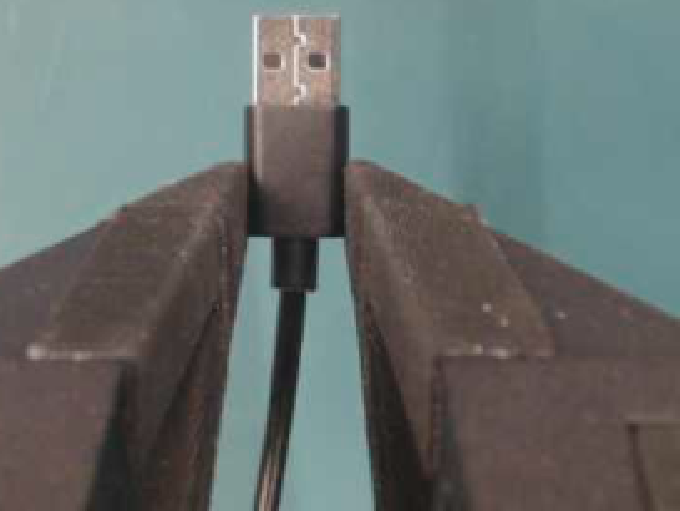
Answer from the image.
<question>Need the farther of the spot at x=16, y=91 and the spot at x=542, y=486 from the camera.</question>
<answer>The spot at x=16, y=91.</answer>
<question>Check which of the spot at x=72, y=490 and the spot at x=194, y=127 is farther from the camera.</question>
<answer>The spot at x=194, y=127.</answer>
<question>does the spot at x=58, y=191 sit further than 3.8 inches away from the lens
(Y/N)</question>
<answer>Y.</answer>
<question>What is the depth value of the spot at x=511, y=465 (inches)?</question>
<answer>Approx. 3 inches.</answer>
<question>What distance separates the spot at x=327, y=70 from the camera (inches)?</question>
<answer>Approx. 7 inches.</answer>
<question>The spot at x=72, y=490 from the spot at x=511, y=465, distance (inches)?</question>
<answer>Approx. 1 inch.</answer>
